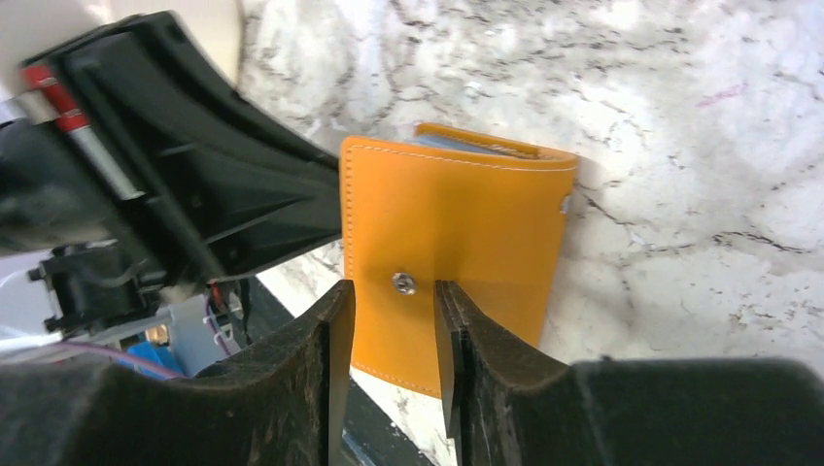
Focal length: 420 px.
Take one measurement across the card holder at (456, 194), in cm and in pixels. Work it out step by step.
Physical size ≈ 10.9 cm
Edges: (410, 388), (464, 131)
Size in pixels = √((464 - 410)² + (388 - 131)²) = 263 px
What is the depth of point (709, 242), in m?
0.119
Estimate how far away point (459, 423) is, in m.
0.088
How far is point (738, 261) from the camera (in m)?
0.115
